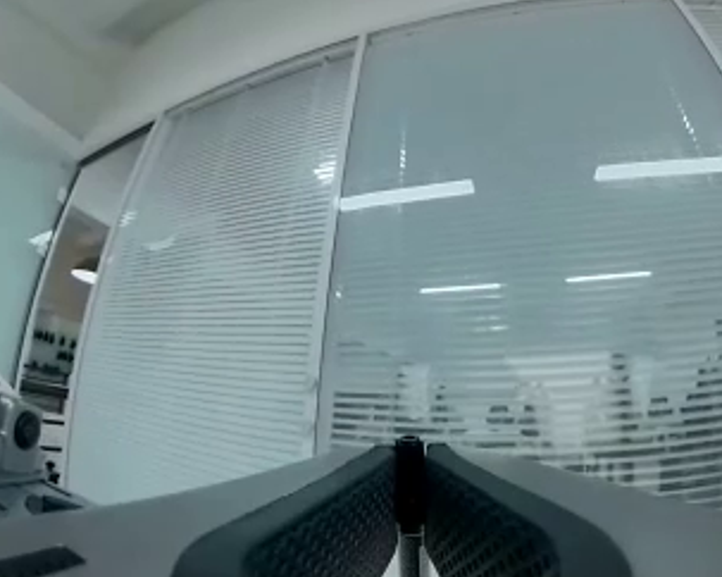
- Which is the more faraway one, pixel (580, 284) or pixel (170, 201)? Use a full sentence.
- Between pixel (170, 201) and pixel (580, 284), the one that lies farther from the camera is pixel (170, 201).
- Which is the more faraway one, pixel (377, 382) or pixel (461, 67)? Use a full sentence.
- Between pixel (461, 67) and pixel (377, 382), the one that lies farther from the camera is pixel (461, 67).
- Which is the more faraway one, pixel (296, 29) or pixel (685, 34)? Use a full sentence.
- Between pixel (685, 34) and pixel (296, 29), the one that lies farther from the camera is pixel (296, 29).
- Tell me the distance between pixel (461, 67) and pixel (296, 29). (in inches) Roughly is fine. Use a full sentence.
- The Euclidean distance from pixel (461, 67) to pixel (296, 29) measures 32 inches.
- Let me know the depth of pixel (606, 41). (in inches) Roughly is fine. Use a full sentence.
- From the lens, pixel (606, 41) is about 29 inches away.
